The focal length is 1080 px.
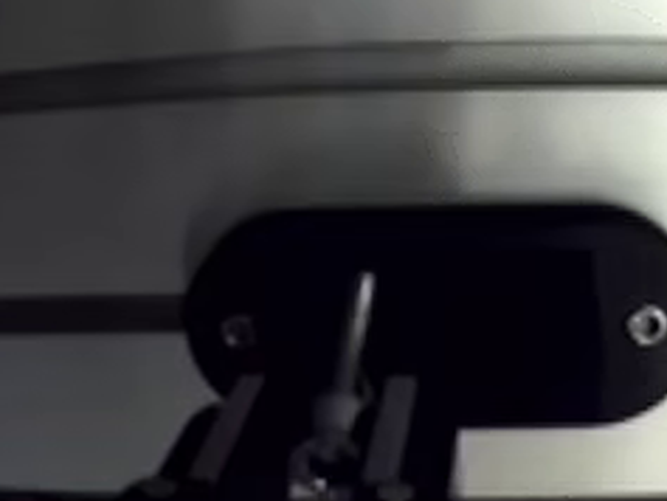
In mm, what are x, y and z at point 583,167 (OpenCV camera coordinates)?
(49, -16, 207)

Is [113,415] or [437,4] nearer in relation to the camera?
[437,4]

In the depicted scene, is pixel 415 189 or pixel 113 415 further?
pixel 113 415

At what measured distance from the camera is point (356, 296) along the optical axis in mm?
203

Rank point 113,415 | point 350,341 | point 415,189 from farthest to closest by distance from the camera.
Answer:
point 113,415, point 415,189, point 350,341

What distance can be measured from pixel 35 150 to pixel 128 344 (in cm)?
4.7

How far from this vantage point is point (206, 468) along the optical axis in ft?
0.494

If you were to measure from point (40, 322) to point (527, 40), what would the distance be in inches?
4.91

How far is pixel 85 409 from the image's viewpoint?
24.3cm

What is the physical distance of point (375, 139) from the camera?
0.211 metres

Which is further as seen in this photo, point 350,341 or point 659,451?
point 659,451

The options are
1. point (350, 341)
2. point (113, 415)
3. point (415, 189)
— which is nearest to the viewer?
point (350, 341)

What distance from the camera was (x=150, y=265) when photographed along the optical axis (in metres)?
0.228

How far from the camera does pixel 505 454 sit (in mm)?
229

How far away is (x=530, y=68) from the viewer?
0.208 m

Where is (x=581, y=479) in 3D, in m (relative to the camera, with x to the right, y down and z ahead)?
(0.053, 0.050, 0.227)

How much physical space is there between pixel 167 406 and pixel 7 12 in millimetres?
93

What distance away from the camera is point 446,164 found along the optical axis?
21.1 cm

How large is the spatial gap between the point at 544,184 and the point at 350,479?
0.072 m

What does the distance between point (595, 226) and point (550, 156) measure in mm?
17

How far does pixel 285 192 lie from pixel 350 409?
0.057 meters

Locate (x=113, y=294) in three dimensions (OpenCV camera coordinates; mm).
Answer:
(-48, 9, 232)

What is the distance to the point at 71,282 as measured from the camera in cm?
23.2
